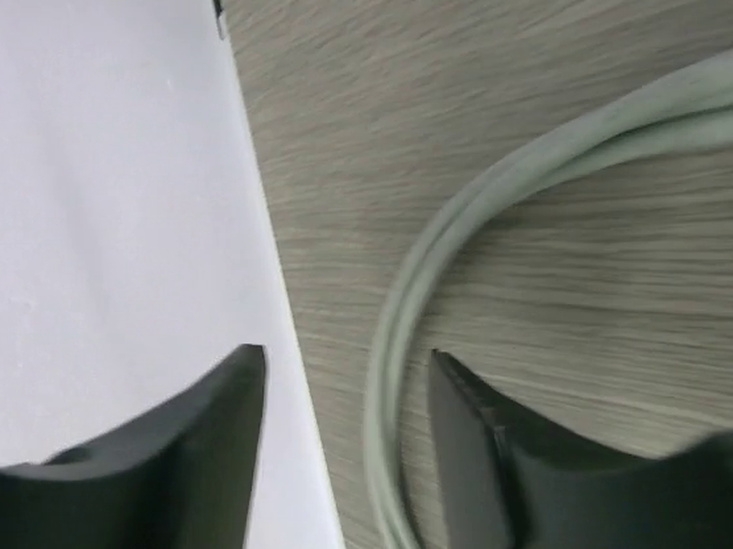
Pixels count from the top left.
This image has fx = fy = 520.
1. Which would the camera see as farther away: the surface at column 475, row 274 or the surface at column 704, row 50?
surface at column 475, row 274
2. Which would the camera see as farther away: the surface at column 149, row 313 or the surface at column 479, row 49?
surface at column 149, row 313
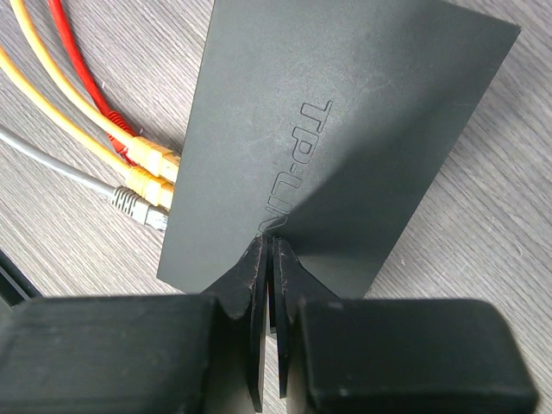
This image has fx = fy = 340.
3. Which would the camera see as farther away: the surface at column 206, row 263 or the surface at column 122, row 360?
surface at column 206, row 263
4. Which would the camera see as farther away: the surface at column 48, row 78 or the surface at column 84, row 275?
surface at column 84, row 275
